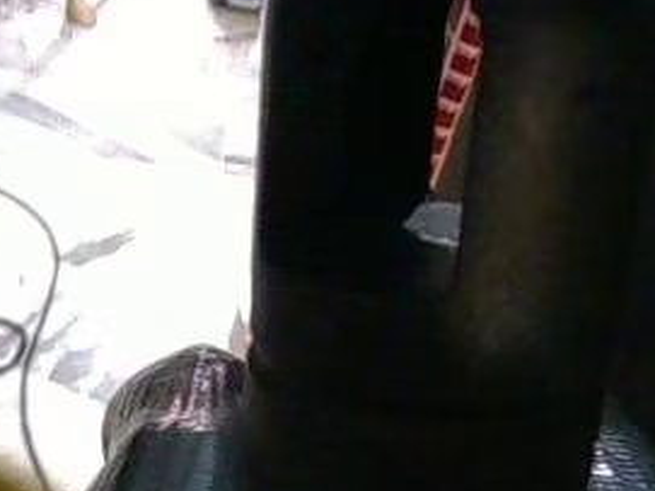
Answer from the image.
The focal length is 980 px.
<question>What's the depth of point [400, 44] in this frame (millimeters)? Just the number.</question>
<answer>65</answer>
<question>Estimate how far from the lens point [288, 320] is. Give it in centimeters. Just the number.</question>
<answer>6.2</answer>
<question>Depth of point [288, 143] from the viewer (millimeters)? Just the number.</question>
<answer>65</answer>
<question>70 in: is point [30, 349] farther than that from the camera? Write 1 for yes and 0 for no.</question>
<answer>0</answer>
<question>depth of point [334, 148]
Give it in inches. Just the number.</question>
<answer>2.5</answer>
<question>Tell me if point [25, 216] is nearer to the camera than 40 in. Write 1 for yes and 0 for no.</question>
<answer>0</answer>
